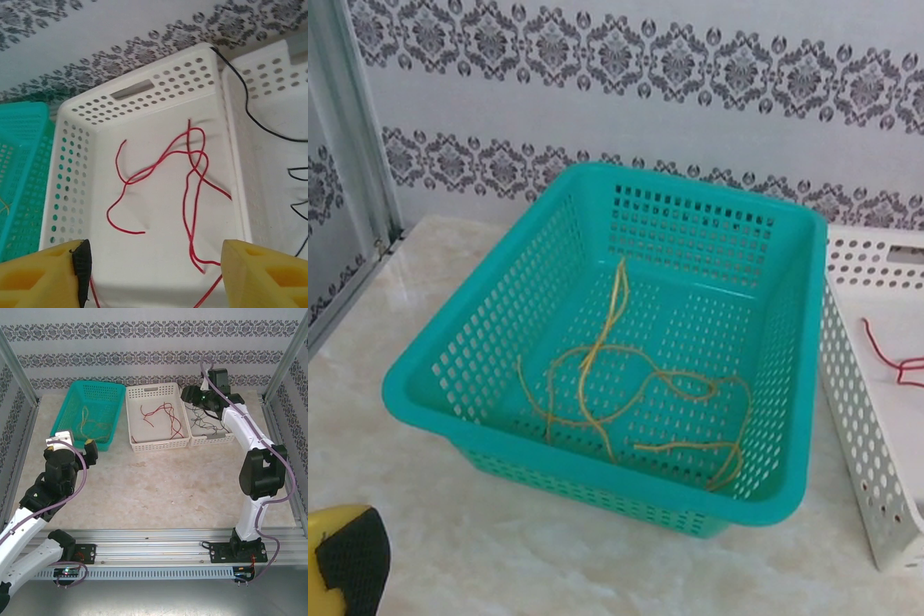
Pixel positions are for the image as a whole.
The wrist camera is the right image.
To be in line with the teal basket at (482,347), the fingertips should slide 13cm left.
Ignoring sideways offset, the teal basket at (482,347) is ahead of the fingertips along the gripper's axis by 30cm.
